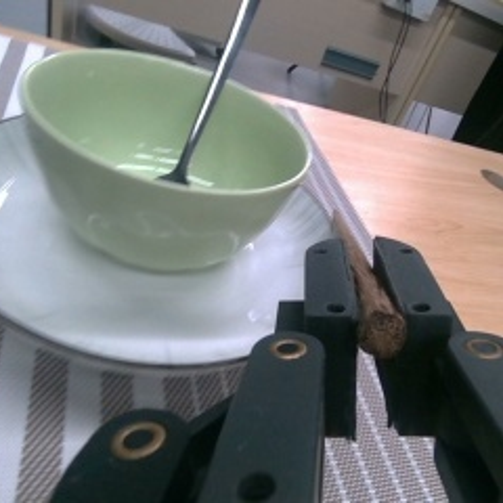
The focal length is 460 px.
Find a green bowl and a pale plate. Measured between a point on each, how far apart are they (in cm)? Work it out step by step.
Green bowl: pixel (110, 99), depth ≈ 22.4 cm
Pale plate: pixel (114, 313), depth ≈ 18.8 cm
Gap across the image ≈ 10.2 cm
Depth gap = 22.4 - 18.8 = 3.6 cm
Total distance = sqrt(gap across the image^2 + depth gap^2) = sqrt(10.2^2 + 3.6^2) = 10.8 cm
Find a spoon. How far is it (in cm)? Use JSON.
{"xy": [212, 97], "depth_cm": 23.7}
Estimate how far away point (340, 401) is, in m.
0.079
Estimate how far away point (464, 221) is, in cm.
40.8
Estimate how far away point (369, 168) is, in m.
0.416
